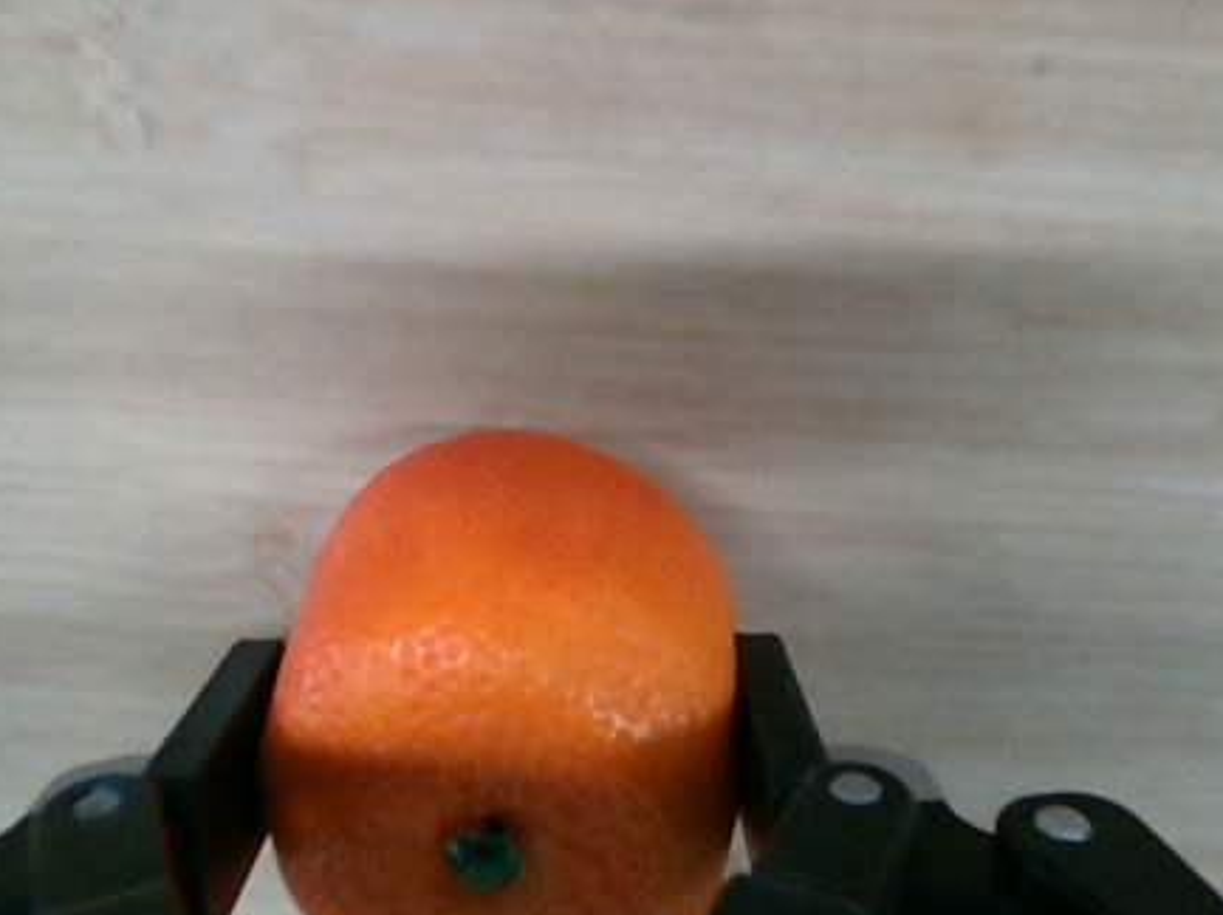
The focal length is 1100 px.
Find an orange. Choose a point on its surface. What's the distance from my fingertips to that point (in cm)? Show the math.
Where the fingertips would meet: pixel (510, 733), depth ≈ 16.4 cm
Orange: pixel (498, 789), depth ≈ 12.3 cm
Ahead = object depth - fingertip depth = 12.3 - 16.4 = -4.1 cm
Right of the fingertips ≈ 0.1 cm
Down from the fingertips ≈ -0.9 cm
Straight-line distance = √(ahead² + right² + down²) = √((-4.1)² + 0.1² + (-0.9)²) = 4.2 cm
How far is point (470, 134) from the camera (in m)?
0.16
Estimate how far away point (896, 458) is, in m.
0.17
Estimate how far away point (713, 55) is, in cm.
15.7
